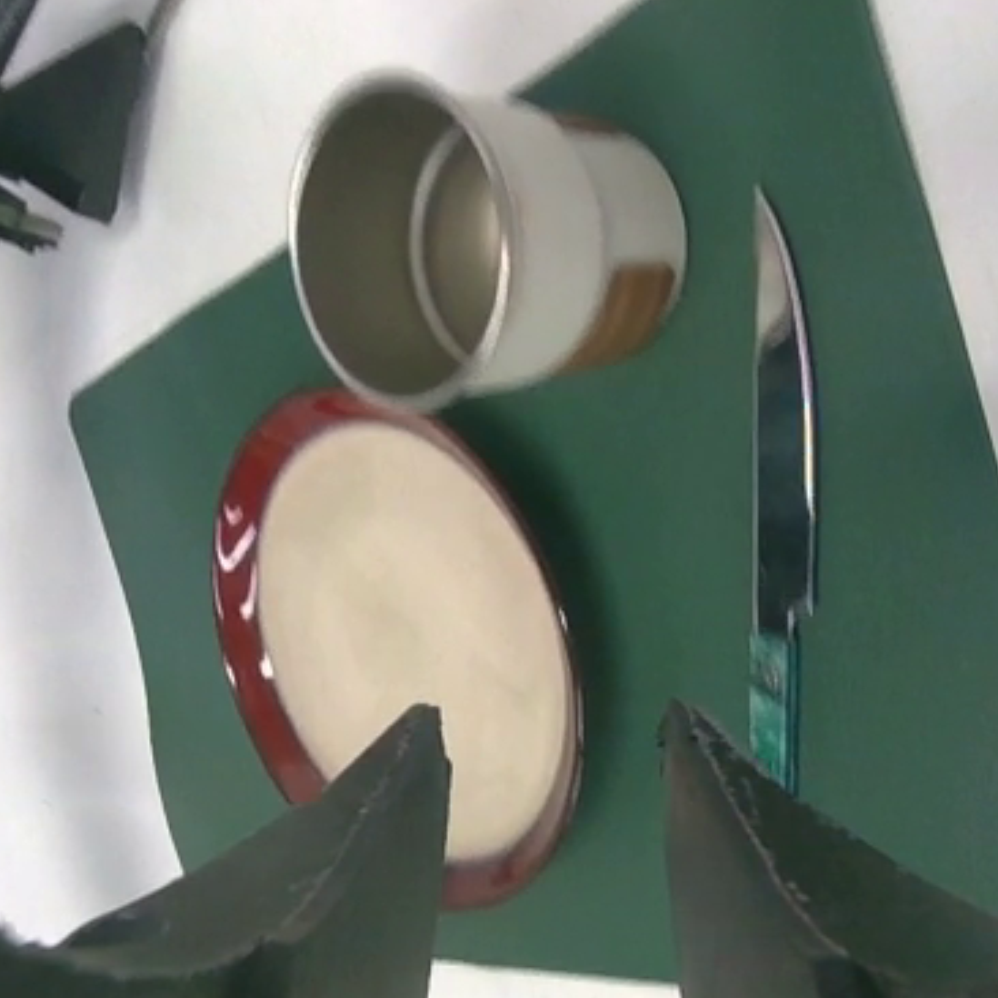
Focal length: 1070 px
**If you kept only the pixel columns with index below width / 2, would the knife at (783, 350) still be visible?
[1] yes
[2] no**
[2]

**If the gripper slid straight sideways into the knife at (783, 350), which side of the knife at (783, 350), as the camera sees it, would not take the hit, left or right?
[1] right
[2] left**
[1]

